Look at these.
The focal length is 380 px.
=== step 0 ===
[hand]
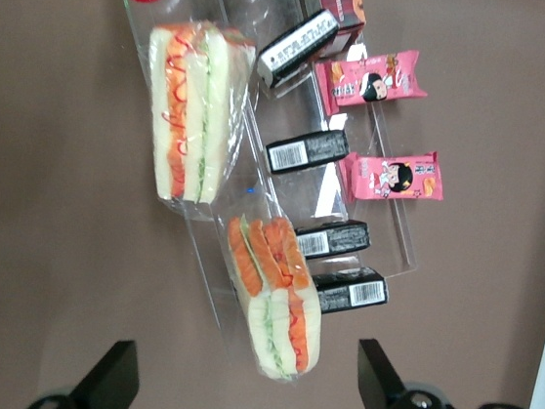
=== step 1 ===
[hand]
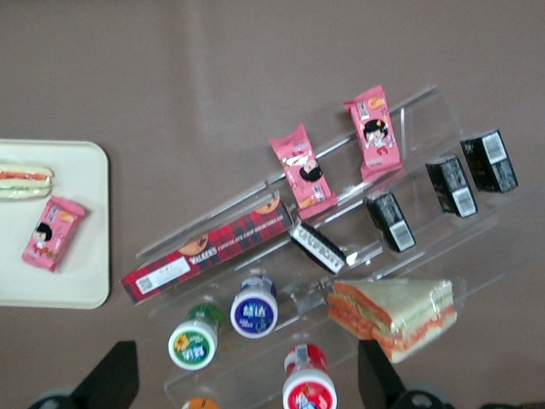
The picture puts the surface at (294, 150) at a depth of 519 mm.
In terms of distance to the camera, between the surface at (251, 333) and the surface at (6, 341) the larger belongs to the surface at (6, 341).
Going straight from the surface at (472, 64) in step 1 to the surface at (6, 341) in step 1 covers 866 mm.
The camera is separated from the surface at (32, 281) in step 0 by 469 mm.
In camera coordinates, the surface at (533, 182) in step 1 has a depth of 578 mm.
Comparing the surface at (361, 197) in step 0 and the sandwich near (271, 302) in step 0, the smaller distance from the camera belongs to the sandwich near (271, 302) in step 0.
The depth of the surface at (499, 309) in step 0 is 511 mm.
